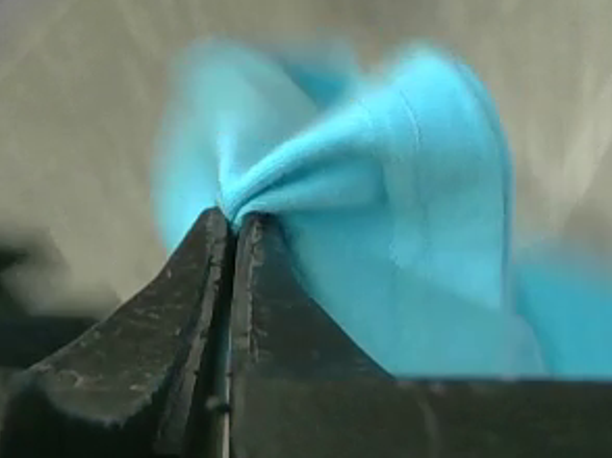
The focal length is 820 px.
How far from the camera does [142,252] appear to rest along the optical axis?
0.578m

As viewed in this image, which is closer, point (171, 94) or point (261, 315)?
point (261, 315)

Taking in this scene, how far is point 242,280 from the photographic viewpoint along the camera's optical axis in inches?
4.30

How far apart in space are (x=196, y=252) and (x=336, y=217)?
29mm

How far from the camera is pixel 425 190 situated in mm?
140

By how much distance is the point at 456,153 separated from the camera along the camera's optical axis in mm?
140

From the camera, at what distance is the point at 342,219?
5.49 inches

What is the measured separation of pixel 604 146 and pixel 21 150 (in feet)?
1.400

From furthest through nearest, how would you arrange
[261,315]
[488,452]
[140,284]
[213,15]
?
[213,15], [140,284], [261,315], [488,452]

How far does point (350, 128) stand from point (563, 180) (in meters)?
0.413

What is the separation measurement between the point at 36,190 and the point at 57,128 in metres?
0.052

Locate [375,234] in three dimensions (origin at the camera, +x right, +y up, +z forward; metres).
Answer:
(0.012, -0.001, 0.141)

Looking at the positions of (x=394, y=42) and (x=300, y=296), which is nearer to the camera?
(x=300, y=296)

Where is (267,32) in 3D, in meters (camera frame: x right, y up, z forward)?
(-0.029, 0.149, 0.605)

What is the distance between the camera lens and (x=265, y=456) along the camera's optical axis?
0.033 meters

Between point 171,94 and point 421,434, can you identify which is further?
point 171,94

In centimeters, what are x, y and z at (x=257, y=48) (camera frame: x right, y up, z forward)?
(-3.7, 13.5, 60.4)

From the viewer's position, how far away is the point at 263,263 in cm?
11.4

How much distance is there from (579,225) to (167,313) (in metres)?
0.449

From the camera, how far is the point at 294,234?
13.7 cm

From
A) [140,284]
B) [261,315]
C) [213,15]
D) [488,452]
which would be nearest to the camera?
[488,452]

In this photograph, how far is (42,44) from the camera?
659 millimetres
